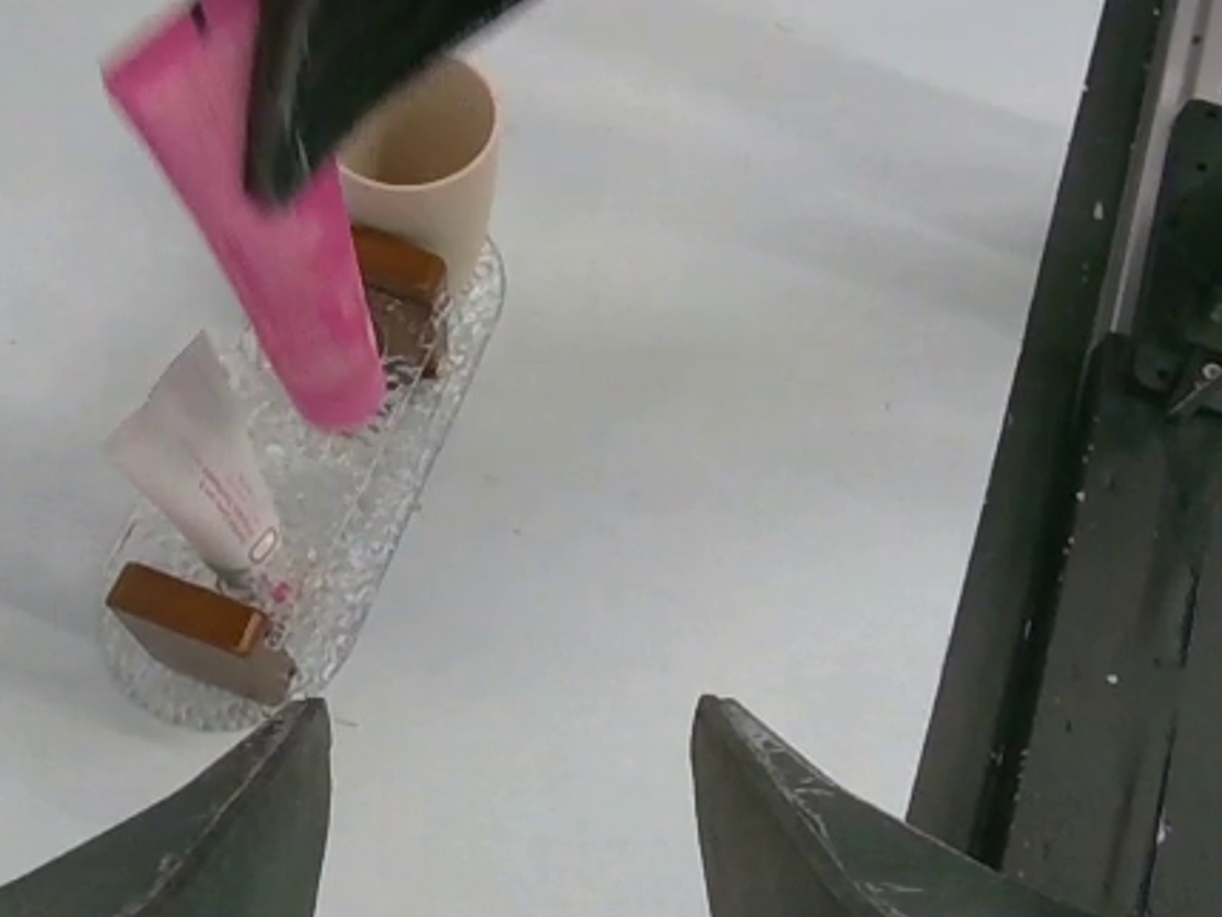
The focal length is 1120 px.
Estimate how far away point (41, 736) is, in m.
0.472
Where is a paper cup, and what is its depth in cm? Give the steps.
Position in the image: (431, 149)
Endpoints: (391, 235), (490, 86)
Span in the image = √((490 - 391)² + (235 - 86)²) = 179 px
Physical span ≈ 7.8 cm
Depth = focal length · physical span / span in the image = 1120 · 7.8 / 179 = 48.8 cm
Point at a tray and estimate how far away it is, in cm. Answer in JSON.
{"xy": [357, 548], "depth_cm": 50.5}
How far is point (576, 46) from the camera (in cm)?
62.7
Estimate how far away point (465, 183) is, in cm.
46.9
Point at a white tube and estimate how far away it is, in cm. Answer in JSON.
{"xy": [200, 462], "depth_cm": 37.1}
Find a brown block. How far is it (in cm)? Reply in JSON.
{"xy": [200, 633], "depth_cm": 40.7}
